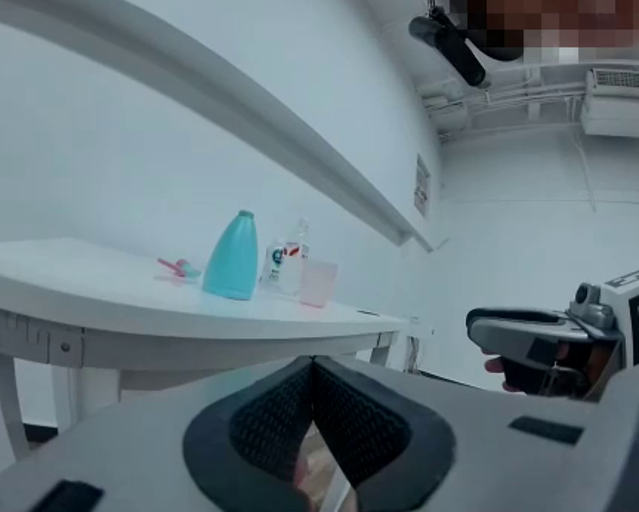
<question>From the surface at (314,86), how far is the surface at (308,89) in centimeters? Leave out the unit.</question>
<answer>5.5</answer>
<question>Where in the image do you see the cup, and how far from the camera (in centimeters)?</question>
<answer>(320,283), 47.2 cm</answer>
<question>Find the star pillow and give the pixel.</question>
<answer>No star pillow in this image</answer>
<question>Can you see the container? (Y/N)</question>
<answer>Y</answer>
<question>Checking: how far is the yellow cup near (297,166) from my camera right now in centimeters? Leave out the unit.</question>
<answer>No yellow cup in this image</answer>
